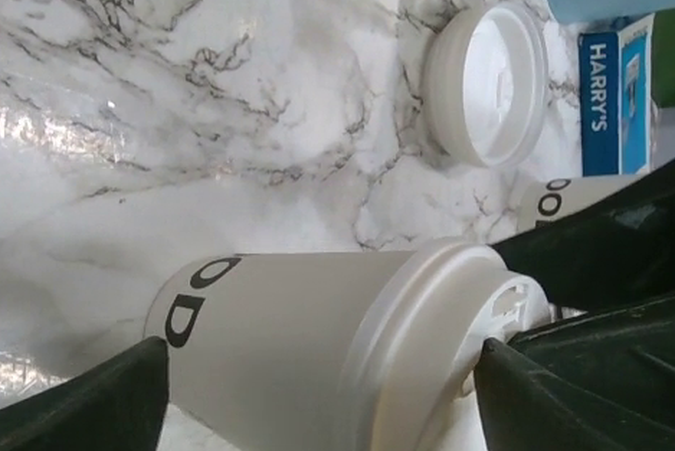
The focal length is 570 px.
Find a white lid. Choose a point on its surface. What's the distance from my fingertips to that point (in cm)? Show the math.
Where the fingertips would meet: pixel (320, 350), depth: about 14.9 cm
White lid: pixel (487, 71), depth: about 32.4 cm
Ahead = object depth - fingertip depth = 32.4 - 14.9 = 17.5 cm
Right of the fingertips: about 8.8 cm
Down from the fingertips: about -13.8 cm
Straight-line distance = sqrt(ahead^2 + right^2 + down^2) = sqrt(17.5^2 + 8.8^2 + (-13.8)^2) = 24.0 cm
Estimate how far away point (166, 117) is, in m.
0.200
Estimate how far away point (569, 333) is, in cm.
15.4
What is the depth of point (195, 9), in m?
0.202
